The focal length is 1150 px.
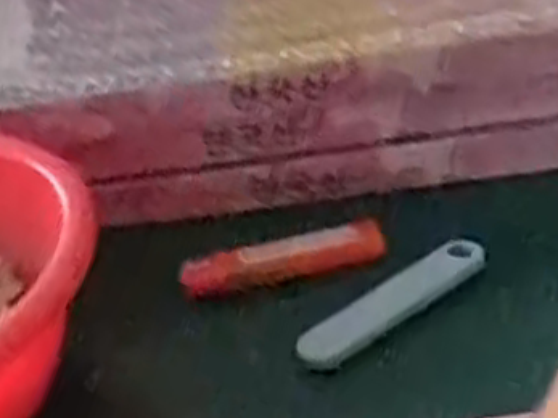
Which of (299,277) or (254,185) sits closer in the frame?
(299,277)

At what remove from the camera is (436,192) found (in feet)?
1.690

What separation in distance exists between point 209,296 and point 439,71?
136 mm

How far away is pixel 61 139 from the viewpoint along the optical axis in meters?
0.492

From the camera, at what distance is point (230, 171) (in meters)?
0.509

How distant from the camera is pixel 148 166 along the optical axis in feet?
1.648

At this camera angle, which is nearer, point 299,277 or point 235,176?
point 299,277

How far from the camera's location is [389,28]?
532 millimetres

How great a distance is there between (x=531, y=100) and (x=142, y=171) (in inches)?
6.74

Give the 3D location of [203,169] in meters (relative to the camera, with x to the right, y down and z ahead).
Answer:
(-0.033, -0.017, 0.506)

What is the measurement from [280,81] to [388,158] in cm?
6.2

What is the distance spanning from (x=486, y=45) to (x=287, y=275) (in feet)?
0.417

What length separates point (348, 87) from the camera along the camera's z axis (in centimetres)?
48.7

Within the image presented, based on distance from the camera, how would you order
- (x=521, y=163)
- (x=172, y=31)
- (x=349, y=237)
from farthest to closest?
(x=172, y=31) > (x=521, y=163) > (x=349, y=237)

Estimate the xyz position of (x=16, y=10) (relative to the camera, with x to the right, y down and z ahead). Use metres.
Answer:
(-0.133, -0.101, 0.579)

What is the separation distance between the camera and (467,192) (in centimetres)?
51.5

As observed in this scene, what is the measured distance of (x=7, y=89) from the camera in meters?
0.507

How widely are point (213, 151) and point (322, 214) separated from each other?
5.8 cm

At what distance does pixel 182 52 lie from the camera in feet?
1.741

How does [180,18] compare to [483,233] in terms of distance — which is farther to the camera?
[180,18]

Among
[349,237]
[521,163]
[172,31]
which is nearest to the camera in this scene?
[349,237]

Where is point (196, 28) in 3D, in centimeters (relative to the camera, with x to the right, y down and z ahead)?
(-4.0, -8.9, 56.4)

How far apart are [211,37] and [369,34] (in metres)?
0.079
